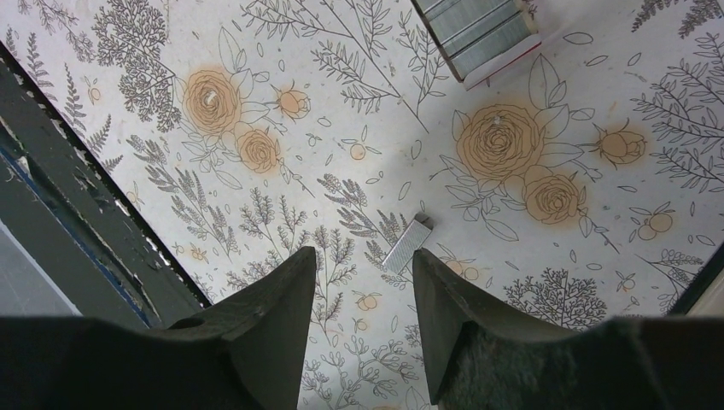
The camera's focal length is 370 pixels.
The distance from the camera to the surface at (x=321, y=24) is 196 millimetres.
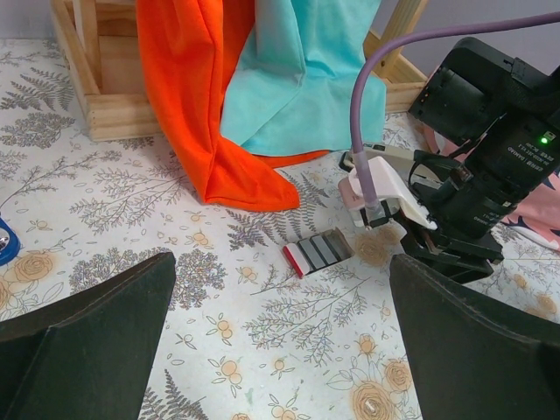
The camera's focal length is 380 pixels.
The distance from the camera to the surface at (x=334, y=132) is 528 millimetres.
